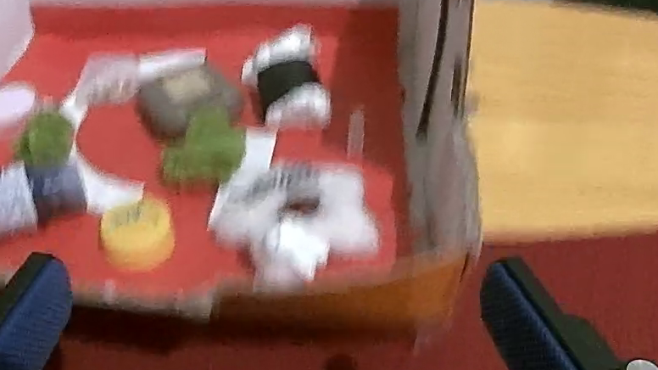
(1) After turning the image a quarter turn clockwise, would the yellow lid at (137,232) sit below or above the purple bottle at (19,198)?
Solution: Below.
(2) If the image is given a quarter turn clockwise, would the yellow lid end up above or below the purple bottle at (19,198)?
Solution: Below.
